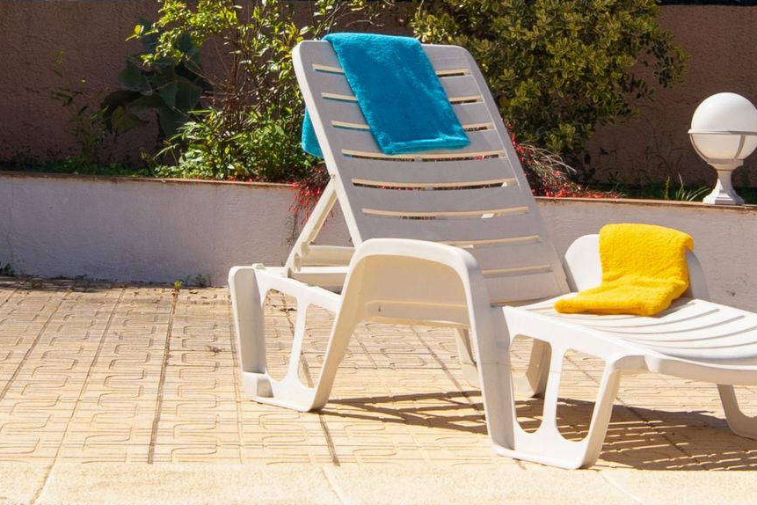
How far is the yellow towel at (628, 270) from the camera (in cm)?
526.6
